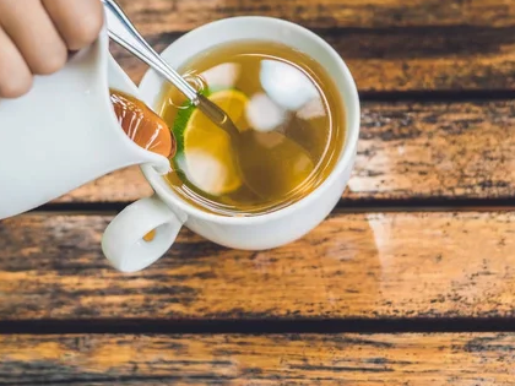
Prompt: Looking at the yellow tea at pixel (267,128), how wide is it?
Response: 86 millimetres

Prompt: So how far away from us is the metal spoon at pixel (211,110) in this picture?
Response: 486 millimetres

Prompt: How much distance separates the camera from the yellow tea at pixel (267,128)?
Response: 493 millimetres

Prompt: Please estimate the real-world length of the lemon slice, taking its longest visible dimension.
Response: 46 millimetres

